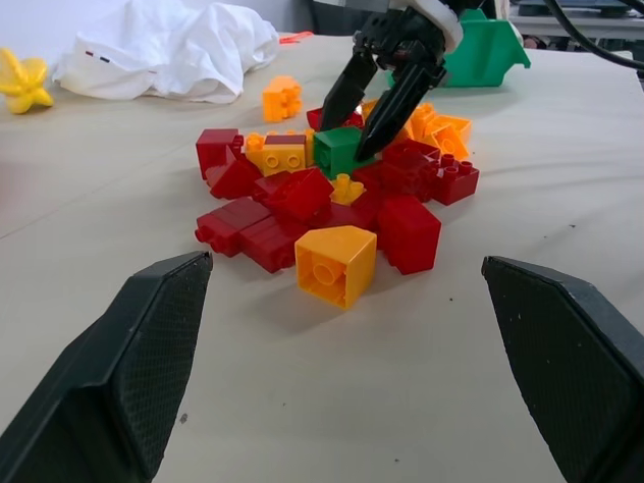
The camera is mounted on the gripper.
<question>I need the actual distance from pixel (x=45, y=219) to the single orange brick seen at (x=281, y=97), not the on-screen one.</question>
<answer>25.6 cm</answer>
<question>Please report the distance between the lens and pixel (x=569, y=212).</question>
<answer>27.1 cm</answer>
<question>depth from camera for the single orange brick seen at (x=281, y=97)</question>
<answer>43.2 cm</answer>
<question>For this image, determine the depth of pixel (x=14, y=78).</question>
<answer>46.9 cm</answer>
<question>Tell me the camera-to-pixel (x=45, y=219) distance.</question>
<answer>28.0 cm</answer>
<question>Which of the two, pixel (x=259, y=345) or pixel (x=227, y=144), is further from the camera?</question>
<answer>pixel (x=227, y=144)</answer>
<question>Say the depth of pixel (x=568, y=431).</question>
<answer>6.9 cm</answer>
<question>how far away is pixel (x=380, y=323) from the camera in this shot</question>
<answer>19.2 cm</answer>
